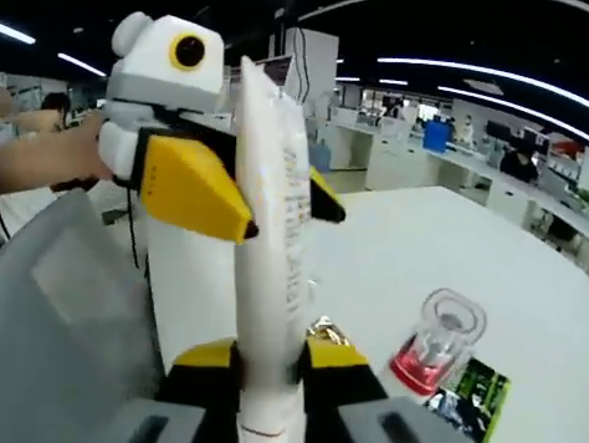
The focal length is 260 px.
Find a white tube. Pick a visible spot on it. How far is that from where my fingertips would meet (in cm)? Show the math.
Where the fingertips would meet: at (294, 331), depth ≈ 12.8 cm
White tube: at (271, 286), depth ≈ 9.1 cm
Ahead = object depth - fingertip depth = 9.1 - 12.8 = -3.7 cm
Right of the fingertips ≈ -1.2 cm
Down from the fingertips ≈ -3.3 cm
Total distance = sqrt(ahead^2 + right^2 + down^2) = sqrt((-3.7)^2 + (-1.2)^2 + (-3.3)^2) = 5.1 cm
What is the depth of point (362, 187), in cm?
321.4
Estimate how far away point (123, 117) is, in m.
0.116
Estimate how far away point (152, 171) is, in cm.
9.1
